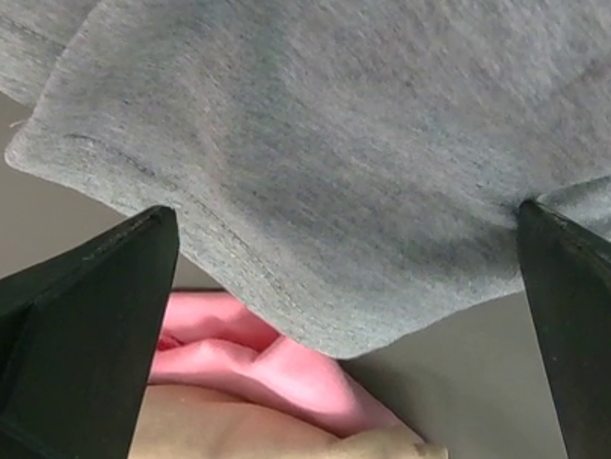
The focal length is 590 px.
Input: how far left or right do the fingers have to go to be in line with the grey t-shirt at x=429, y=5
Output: 1.5 cm to the right
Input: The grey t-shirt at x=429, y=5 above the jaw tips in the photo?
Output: yes
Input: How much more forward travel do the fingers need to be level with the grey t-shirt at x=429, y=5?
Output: approx. 0.7 cm
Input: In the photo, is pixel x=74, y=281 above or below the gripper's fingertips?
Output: below
